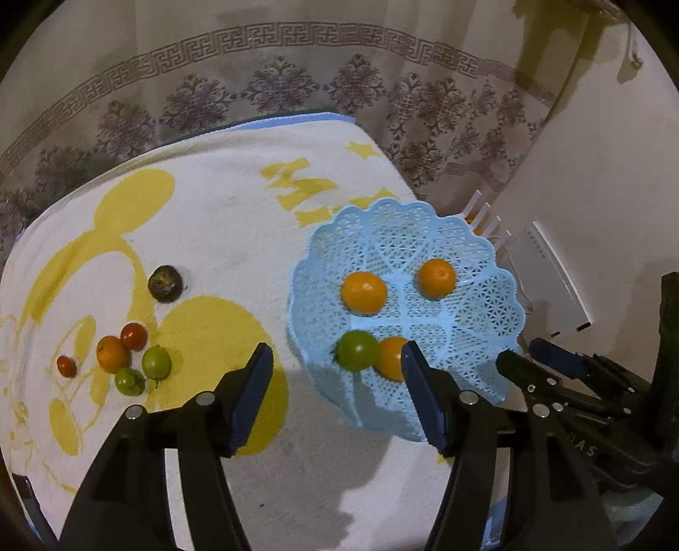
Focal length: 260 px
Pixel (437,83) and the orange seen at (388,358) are 51.7cm apart.
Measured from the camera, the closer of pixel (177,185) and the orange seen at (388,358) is the orange seen at (388,358).
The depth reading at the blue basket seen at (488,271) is 23.6cm.
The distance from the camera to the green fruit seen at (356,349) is 18.9cm.
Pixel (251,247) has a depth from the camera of 26.4cm.
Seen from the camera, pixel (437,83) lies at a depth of 38.3cm.
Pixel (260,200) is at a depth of 28.9cm.
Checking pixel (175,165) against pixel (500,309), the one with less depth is pixel (500,309).
